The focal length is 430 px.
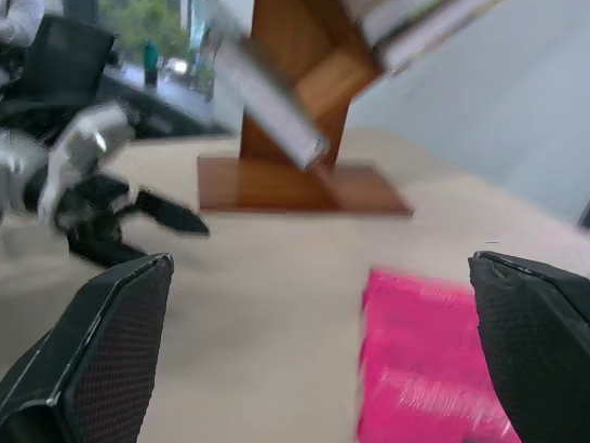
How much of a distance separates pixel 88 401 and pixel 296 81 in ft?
1.821

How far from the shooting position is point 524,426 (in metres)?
0.078

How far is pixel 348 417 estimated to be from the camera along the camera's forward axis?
278mm

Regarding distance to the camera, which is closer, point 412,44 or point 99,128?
point 99,128

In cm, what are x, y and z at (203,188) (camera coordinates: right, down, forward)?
(-11.6, -4.1, 53.4)

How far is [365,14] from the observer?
0.429 meters

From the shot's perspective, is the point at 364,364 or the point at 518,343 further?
the point at 364,364

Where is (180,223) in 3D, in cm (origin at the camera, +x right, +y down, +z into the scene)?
(-10.0, 0.2, 36.9)

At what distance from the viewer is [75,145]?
30.9 centimetres

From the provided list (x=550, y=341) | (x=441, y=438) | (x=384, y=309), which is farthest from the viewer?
(x=384, y=309)

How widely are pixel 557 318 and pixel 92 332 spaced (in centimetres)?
7.6

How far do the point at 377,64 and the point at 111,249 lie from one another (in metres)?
0.337

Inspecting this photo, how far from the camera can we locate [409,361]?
0.304 metres

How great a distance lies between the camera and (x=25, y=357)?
6.2cm

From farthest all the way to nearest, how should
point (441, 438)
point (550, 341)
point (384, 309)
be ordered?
1. point (384, 309)
2. point (441, 438)
3. point (550, 341)

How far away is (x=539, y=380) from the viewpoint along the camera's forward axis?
0.075 m

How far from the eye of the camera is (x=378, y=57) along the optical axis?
1.515 ft

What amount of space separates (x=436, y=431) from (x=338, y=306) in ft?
0.468

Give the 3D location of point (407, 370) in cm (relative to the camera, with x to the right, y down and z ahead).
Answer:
(7.8, 10.4, 29.7)

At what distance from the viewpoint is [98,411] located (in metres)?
0.063

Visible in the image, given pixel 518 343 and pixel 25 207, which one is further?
pixel 25 207

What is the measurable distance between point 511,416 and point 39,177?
0.350 m

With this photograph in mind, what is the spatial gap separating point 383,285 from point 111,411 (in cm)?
33.2
